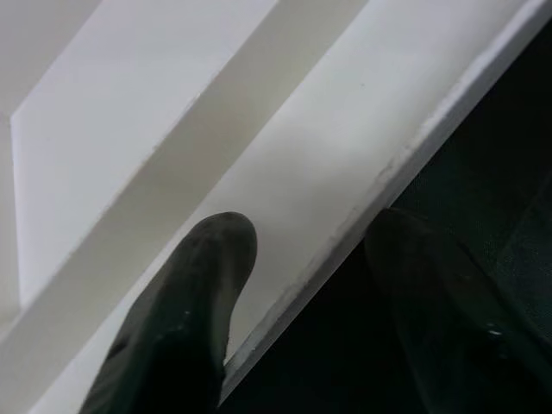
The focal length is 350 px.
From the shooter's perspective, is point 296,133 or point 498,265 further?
point 296,133

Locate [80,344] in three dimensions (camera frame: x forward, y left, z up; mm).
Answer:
(137, 77, -54)

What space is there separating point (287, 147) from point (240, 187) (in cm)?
2.4

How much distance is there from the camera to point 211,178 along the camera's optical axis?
0.400 ft

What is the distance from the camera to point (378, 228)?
0.290ft

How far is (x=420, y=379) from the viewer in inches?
2.86

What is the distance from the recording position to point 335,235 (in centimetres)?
7.7

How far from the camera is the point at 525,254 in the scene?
0.095m

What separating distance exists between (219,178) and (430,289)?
8.2cm

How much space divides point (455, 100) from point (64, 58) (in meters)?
0.227

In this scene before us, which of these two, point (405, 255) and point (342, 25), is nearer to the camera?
point (405, 255)

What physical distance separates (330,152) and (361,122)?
15 mm

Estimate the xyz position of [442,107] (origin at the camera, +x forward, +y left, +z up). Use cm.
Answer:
(7.0, -3.3, 2.0)

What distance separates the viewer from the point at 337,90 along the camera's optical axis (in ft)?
0.436

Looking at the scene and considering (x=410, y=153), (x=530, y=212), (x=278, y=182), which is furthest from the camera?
(x=278, y=182)

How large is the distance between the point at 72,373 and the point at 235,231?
0.101 metres

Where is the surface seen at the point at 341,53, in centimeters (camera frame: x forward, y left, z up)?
(13.0, -2.3, 5.7)

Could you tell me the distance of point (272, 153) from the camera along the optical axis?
0.134 meters

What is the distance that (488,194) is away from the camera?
0.100 m

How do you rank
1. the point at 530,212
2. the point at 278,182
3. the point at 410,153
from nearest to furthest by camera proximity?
the point at 410,153 → the point at 530,212 → the point at 278,182

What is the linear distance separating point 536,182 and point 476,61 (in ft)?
0.161

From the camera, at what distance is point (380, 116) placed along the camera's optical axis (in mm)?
123

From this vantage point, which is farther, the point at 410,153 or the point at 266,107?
the point at 266,107
